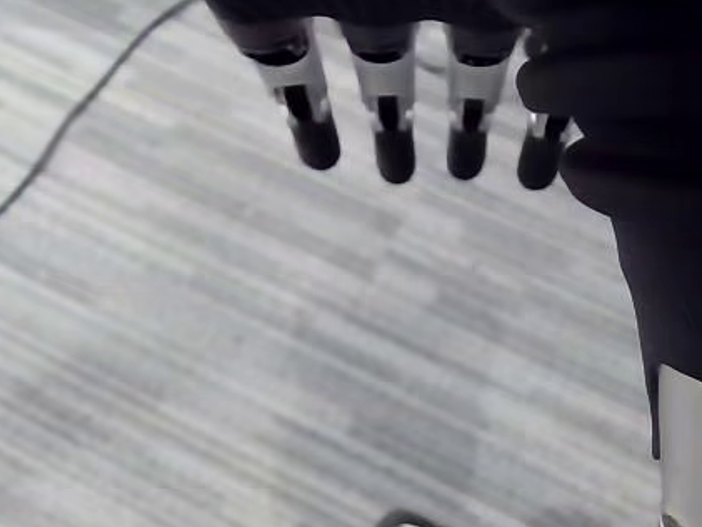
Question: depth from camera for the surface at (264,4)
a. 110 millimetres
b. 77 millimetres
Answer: b.

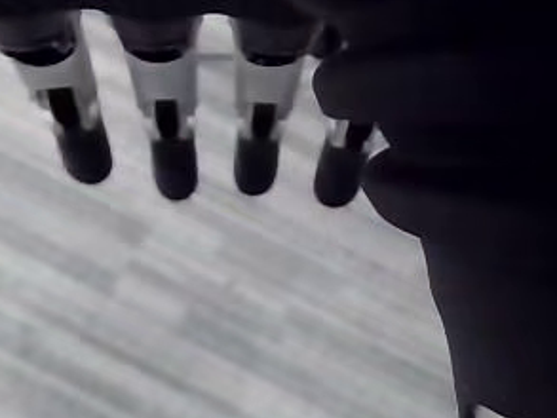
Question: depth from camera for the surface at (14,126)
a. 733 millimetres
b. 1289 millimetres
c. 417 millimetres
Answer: a.

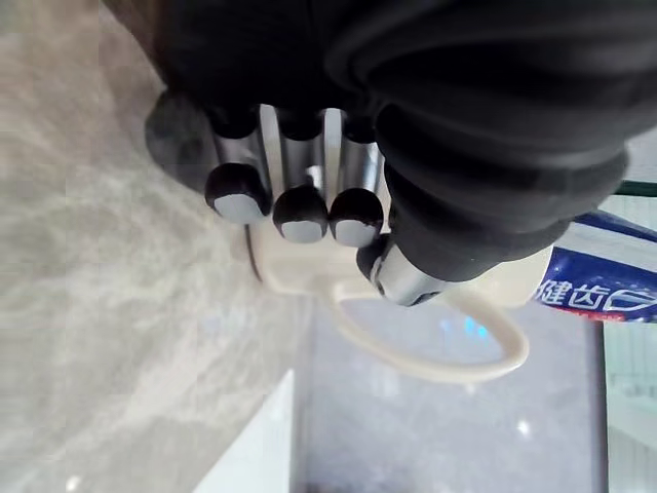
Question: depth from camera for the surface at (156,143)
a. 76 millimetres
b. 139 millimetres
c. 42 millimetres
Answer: a.

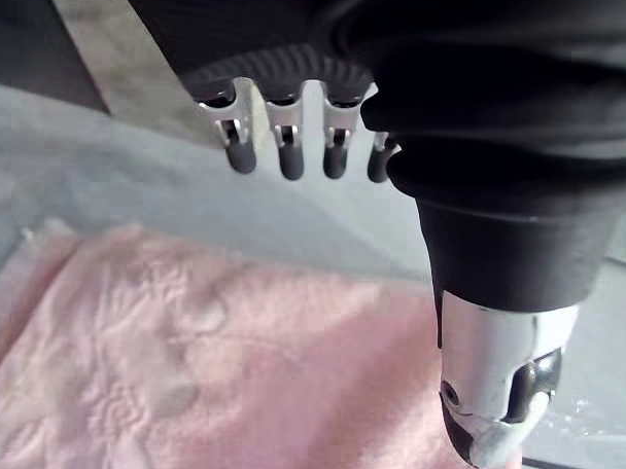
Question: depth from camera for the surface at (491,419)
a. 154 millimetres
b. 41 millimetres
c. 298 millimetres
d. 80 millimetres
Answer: d.

